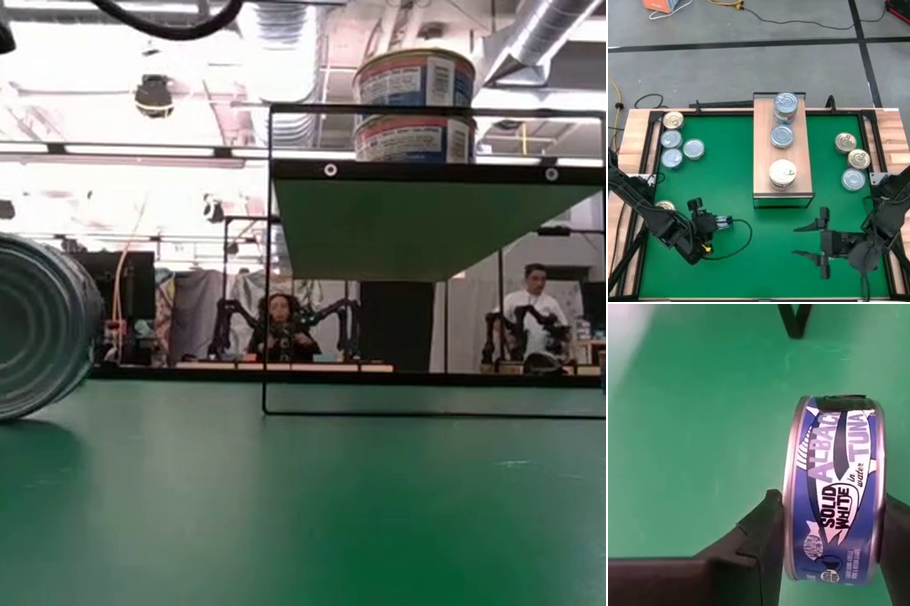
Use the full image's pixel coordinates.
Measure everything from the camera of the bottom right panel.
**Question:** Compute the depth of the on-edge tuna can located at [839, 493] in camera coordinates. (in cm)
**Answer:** 8.7 cm

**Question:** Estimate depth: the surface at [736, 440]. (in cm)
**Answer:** 20.1 cm

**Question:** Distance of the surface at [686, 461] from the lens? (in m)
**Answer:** 0.211 m

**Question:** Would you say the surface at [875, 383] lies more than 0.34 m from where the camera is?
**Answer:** nope

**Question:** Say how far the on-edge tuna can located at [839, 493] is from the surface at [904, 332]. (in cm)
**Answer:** 15.4 cm

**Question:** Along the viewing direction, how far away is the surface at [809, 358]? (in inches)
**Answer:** 7.8 in

